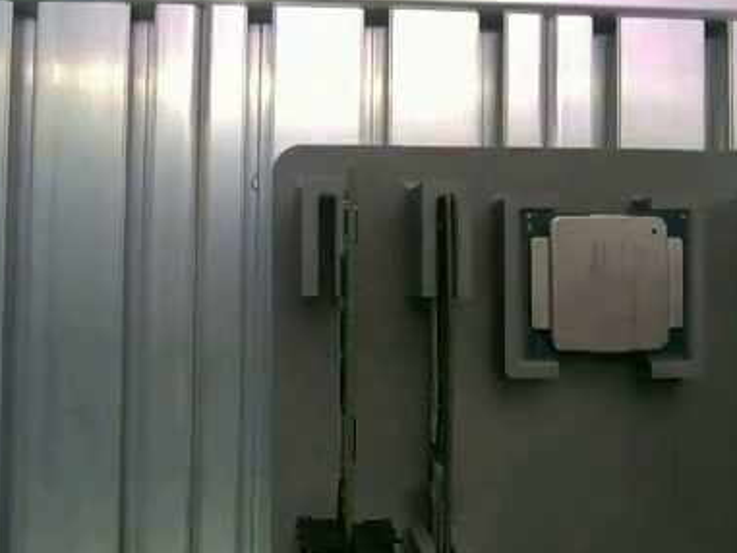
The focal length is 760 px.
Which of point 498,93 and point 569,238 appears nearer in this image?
point 569,238

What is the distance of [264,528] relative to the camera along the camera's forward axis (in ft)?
0.834

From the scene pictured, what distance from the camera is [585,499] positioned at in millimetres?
256

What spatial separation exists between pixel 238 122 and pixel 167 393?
0.094 m

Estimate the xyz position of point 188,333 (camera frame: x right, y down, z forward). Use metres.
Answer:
(-0.060, 0.019, 0.253)

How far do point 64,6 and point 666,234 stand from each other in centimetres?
21.1

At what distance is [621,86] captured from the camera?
268 millimetres

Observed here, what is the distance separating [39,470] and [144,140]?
0.116 meters

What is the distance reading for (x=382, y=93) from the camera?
0.855 ft

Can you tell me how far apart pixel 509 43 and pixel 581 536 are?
6.58 inches

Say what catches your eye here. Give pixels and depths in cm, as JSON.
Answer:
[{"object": "square silver CPU chip", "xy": [606, 285], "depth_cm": 24.4}, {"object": "grey holder", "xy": [583, 463], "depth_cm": 25.6}]

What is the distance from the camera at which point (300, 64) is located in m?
0.256

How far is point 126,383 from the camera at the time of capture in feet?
0.821

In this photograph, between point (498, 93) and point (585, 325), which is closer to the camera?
point (585, 325)

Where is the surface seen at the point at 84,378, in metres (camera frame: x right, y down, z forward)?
(-0.095, 0.034, 0.248)

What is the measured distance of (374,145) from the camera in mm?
258

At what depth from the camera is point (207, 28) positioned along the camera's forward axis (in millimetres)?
255
